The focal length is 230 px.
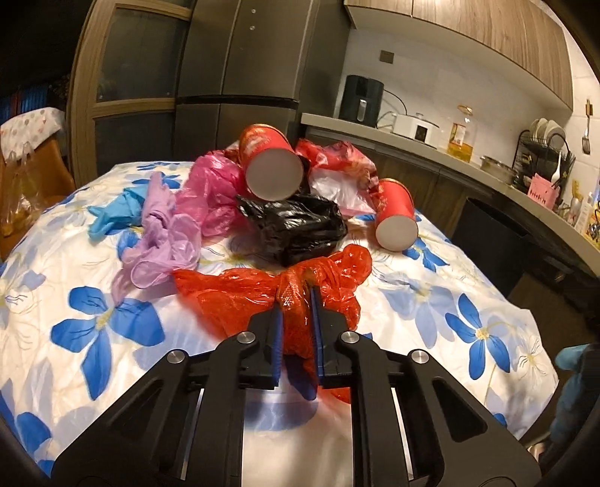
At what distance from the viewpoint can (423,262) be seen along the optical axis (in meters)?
0.262

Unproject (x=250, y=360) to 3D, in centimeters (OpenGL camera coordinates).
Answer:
(-1.7, -4.3, -7.1)

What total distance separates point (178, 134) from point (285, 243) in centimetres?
122.7

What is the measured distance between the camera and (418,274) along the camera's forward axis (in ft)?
0.775

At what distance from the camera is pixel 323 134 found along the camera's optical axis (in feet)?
3.024

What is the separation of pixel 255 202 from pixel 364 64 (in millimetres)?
1513

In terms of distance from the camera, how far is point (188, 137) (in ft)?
3.367

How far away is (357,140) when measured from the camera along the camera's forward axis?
2.900 ft

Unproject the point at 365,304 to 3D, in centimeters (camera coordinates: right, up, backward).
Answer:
(6.0, -5.8, -18.9)

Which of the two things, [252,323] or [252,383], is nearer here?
[252,383]

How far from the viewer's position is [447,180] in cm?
80.1

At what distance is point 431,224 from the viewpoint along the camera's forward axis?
44.6cm

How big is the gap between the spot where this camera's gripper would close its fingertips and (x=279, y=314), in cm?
3.4

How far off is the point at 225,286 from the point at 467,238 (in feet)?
1.528

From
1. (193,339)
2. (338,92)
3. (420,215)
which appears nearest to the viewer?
(193,339)

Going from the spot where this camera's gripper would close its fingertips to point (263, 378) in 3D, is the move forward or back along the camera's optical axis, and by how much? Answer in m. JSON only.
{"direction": "back", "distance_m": 0.066}

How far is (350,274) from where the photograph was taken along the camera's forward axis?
0.520 ft

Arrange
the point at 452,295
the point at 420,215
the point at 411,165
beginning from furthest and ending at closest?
the point at 411,165
the point at 420,215
the point at 452,295

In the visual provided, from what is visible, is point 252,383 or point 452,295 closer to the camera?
point 252,383

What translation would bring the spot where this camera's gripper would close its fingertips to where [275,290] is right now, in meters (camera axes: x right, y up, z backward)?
(-0.013, 0.004, -0.001)

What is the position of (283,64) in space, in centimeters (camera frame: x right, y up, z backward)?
(-5.7, 69.4, -71.7)

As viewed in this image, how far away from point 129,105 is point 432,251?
130.9 centimetres

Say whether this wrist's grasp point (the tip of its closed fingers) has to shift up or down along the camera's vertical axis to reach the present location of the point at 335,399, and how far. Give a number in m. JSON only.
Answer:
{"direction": "down", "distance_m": 0.060}

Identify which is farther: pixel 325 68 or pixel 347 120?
pixel 347 120

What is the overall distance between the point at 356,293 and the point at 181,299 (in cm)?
14.6

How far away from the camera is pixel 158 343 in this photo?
11.0cm

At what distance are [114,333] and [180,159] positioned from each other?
1.249 m
